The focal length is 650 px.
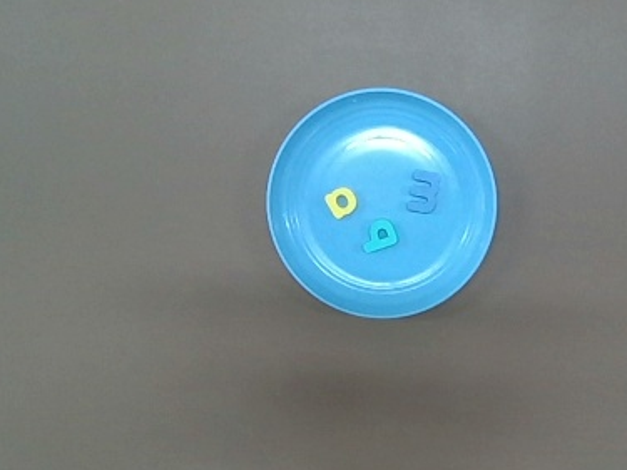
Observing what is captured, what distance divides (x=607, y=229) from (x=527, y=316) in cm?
10.7

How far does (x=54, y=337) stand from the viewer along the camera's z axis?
2.095 ft

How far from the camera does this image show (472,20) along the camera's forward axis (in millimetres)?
549

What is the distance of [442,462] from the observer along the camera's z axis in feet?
1.97

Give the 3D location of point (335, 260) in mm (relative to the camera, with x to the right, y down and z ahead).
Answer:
(21, 23, 583)

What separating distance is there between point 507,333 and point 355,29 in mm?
302

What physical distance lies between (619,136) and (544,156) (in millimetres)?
68

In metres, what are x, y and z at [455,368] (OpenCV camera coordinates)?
(0.132, 0.125, 0.587)

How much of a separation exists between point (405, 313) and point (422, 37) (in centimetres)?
23.9

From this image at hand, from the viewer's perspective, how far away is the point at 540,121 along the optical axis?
551mm

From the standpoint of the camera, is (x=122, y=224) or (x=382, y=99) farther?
(x=122, y=224)

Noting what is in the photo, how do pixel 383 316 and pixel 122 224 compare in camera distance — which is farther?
pixel 122 224

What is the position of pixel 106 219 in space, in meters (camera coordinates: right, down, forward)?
(-0.185, -0.013, 0.617)

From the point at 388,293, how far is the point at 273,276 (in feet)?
0.35

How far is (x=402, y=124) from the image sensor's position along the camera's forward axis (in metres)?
0.56

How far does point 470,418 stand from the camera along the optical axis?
0.59 meters

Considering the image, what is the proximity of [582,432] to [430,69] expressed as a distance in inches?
14.33

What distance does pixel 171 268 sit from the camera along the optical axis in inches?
24.19

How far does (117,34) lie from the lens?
0.59 meters

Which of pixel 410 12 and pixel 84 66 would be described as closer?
pixel 410 12

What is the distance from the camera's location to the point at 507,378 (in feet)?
1.91
